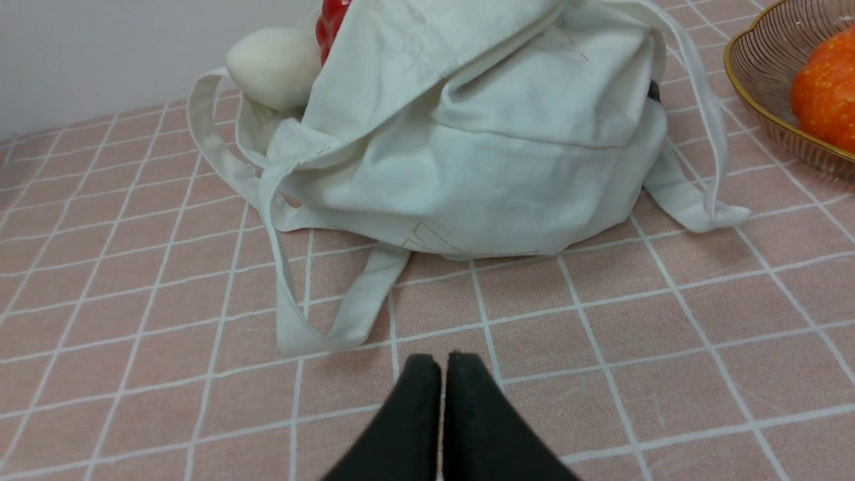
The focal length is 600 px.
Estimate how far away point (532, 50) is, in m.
0.264
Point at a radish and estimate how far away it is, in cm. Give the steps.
Pixel: (273, 67)
Endpoints: (268, 28), (281, 110)
Size in the image = sqrt((281 - 268)^2 + (110 - 28)^2) = 83 px
Real size: about 4.2 cm
Depth = focal length * real size / size in the image = 600 * 4.2 / 83 = 30.4 cm
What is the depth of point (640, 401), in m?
0.259
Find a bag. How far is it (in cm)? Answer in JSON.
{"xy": [481, 153], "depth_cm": 25.4}
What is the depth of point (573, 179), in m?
0.273
